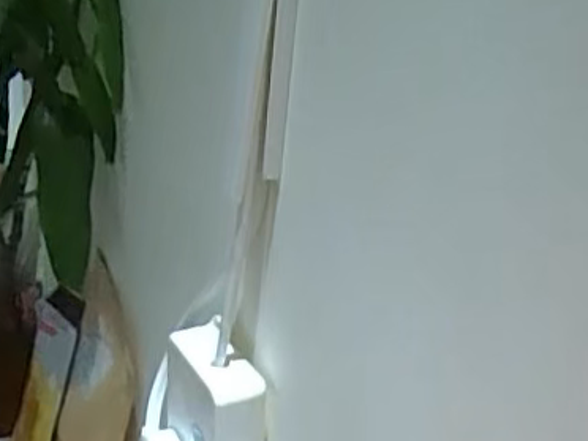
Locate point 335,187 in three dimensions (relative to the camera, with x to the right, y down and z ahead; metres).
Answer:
(0.020, -0.015, 0.429)

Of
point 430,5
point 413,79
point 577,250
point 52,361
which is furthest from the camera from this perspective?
point 52,361

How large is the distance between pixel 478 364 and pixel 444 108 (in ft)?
0.525

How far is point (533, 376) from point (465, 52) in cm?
20.3

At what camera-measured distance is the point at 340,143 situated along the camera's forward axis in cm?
40.4

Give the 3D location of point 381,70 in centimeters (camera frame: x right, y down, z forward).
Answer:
(3.3, -5.7, 34.9)

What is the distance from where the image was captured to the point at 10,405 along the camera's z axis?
989 millimetres

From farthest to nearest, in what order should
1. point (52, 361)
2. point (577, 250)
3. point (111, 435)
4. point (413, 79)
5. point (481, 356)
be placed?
point (52, 361) → point (111, 435) → point (481, 356) → point (577, 250) → point (413, 79)

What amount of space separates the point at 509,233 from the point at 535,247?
0.043 ft

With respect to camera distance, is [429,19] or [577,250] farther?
[577,250]

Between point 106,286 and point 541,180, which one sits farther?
point 106,286

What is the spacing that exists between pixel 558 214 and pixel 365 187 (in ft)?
0.281

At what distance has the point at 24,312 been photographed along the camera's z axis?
97.5 cm

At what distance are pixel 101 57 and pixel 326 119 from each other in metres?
0.396

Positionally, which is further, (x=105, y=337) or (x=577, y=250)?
(x=105, y=337)

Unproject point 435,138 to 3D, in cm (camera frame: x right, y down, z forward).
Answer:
(5.7, -3.3, 37.3)

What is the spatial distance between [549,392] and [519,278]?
72mm

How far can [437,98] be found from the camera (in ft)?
1.150

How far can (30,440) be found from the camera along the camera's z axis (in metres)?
0.899

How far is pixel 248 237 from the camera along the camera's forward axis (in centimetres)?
49.3

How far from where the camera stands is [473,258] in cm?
42.4

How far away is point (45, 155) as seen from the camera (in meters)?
0.823

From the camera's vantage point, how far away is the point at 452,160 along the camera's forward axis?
0.381m
